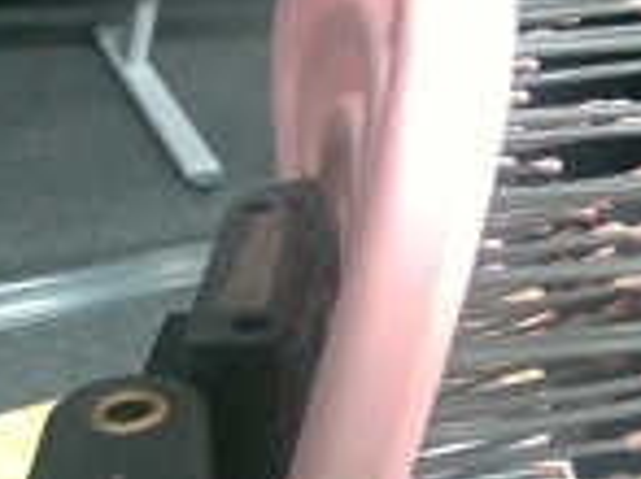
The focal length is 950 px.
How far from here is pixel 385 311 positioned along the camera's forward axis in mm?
62

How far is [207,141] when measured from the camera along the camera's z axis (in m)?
1.767

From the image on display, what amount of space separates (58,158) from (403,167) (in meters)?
1.621

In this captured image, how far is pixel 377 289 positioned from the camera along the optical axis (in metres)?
0.062

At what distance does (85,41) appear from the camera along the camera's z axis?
1912 mm

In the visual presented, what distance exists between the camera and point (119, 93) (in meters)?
1.802

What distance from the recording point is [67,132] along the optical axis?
1667 mm

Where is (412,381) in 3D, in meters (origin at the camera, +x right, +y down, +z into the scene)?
(0.006, 0.009, 0.063)

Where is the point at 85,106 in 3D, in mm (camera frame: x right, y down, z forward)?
(-428, -243, 1742)

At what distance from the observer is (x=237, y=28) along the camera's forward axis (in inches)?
83.96

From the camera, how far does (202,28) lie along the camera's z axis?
208.8 centimetres

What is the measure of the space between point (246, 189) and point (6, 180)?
15.75 inches

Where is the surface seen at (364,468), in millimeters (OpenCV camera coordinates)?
(3, 16, 65)

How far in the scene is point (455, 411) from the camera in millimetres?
80

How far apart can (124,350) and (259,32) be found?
1.028 metres
